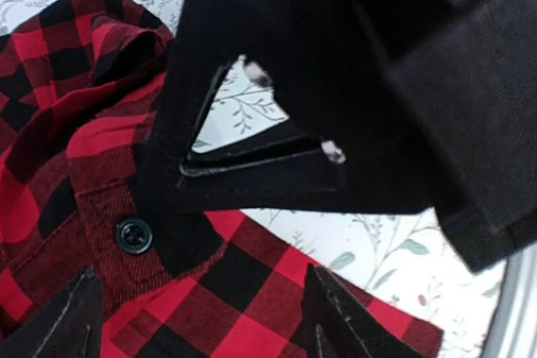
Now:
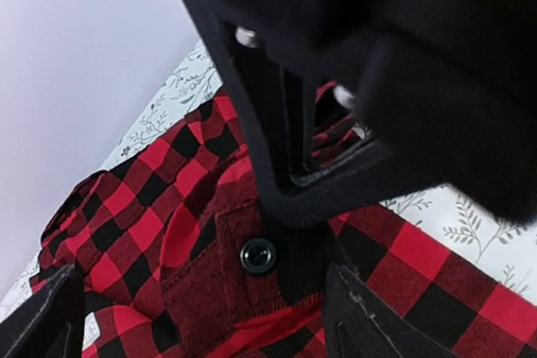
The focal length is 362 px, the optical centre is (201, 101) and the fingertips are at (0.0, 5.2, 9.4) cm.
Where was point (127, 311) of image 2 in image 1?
out of view
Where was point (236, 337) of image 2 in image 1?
[118, 313]
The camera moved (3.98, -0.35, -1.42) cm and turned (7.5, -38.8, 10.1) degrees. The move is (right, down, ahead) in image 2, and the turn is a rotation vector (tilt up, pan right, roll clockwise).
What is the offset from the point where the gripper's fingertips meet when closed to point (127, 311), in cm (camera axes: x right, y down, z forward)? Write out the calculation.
In image 1: out of view, so can't triangulate
Depth by eye ≈ 29.9 cm
Right of the camera ≈ -7.0 cm
Down from the camera ≈ 19.9 cm
From the fingertips = (right, down, depth) − fingertips = (-7.0, 19.9, 29.9) − (0.0, 5.2, 9.4) = (-7.0, 14.7, 20.5) cm
Between the fingers? no
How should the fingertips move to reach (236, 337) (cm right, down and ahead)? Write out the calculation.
In image 1: (118, 313)
Lens distortion: significant, but it mostly cancels in the depth
With the camera's turn undone = (118, 313) rotated by (-7.5, 38.8, -10.1) degrees = (437, 406)
Shift in x = 437 − 236 = 201 px
Pixels from centre = 437 − 201 = 236 px
Depth = (focal length × move right − pixels from centre × move ahead) / shift = (362 × 3.98 − 236 × (-1.42)) / 201 = (1440.76 − (-335.12)) / 201 = 1775.88 / 201 = 8.8 cm
Right of the camera ≈ 1.0 cm
Down from the camera ≈ 6.8 cm
From the fingertips = (right, down, depth) − fingertips = (1.0, 6.8, 8.8) − (0.0, 5.2, 9.4) = (1.0, 1.6, -0.6) cm
Between the fingers? maybe
